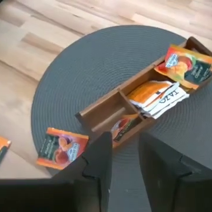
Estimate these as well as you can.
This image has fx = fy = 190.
**Question:** How far is the fingertip position from the tray located at (108, 112)?
a) 14.4 centimetres
b) 22.3 centimetres
**Answer:** b) 22.3 centimetres

